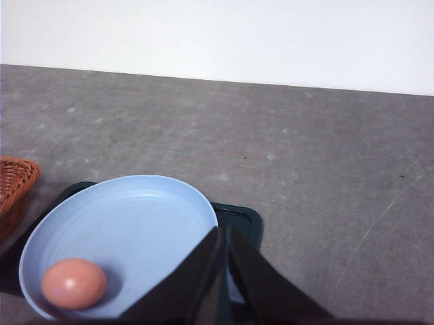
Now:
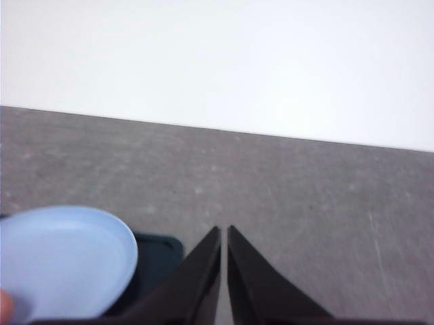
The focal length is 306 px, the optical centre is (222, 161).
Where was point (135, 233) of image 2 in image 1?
[212, 203]
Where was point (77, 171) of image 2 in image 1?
[147, 136]
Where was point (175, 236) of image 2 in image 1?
[252, 207]
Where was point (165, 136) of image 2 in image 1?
[230, 95]
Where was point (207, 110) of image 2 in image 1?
[275, 64]
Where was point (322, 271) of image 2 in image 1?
[421, 252]
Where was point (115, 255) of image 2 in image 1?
[195, 226]
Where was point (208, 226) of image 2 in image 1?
[285, 196]
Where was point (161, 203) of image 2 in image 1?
[233, 170]
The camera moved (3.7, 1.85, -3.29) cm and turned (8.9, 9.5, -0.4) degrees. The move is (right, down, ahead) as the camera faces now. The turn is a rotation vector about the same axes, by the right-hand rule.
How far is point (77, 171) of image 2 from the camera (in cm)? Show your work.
Same point in image 1: (147, 136)
Lens distortion: small
Corrected for the turn = (147, 136) rotated by (-8.9, -9.5, 0.4) degrees = (90, 183)
Disparity in x = 90 − 77 = 13 px
Pixels from centre = 90 − 222 = -132 px
Depth = (focal length × move right − pixels from centre × move ahead) / disparity = (306 × 3.7 − (-132) × (-3.29)) / 13 = (1132.2 − 434.28) / 13 = 697.92 / 13 = 53.7 cm
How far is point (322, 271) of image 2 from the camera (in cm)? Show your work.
Same point in image 1: (421, 252)
Lens distortion: small
Corrected for the turn = (421, 252) rotated by (-8.9, -9.5, 0.4) degrees = (363, 297)
Disparity in x = 363 − 322 = 41 px
Pixels from centre = 363 − 222 = 141 px
Depth = (focal length × move right − pixels from centre × move ahead) / disparity = (306 × 3.7 − 141 × (-3.29)) / 41 = (1132.2 − (-463.89)) / 41 = 1596.09 / 41 = 38.9 cm
